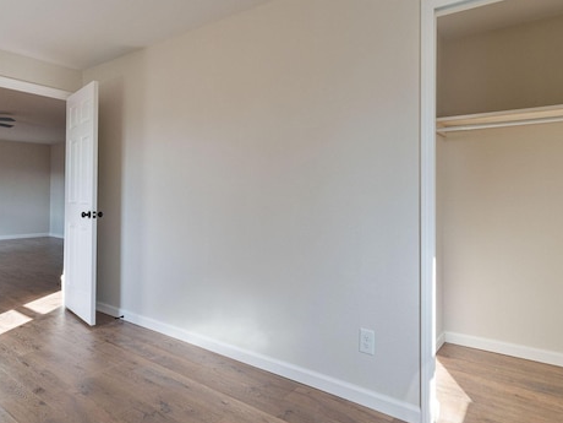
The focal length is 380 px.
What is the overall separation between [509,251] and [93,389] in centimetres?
300

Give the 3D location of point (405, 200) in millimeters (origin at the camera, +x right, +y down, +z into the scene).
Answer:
(667, -62, 1998)

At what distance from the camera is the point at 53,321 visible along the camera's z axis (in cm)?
350

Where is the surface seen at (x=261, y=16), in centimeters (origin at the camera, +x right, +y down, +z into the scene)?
(-14, -136, 256)

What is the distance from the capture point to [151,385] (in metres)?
2.38

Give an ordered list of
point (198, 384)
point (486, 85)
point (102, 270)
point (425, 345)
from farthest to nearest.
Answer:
1. point (102, 270)
2. point (486, 85)
3. point (198, 384)
4. point (425, 345)

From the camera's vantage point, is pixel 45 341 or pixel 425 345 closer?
pixel 425 345

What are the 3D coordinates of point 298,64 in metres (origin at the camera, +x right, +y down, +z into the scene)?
(0.11, -0.95, 2.38)

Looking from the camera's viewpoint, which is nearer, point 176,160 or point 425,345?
point 425,345

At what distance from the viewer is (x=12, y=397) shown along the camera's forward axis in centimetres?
221

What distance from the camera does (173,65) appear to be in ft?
10.3

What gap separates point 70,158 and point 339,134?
298 cm

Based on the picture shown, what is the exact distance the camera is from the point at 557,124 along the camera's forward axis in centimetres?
258

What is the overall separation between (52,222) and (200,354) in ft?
29.2

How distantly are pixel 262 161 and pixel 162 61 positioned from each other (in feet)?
4.82

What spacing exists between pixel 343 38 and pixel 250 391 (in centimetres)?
218

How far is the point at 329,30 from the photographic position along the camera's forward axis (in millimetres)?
2228

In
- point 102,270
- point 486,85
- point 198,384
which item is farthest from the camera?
point 102,270

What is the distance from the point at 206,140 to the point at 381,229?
61.5 inches

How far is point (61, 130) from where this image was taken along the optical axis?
25.6 ft

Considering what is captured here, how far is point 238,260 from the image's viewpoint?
9.04 ft

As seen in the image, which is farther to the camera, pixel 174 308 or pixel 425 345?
pixel 174 308

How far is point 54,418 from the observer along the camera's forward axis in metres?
2.02
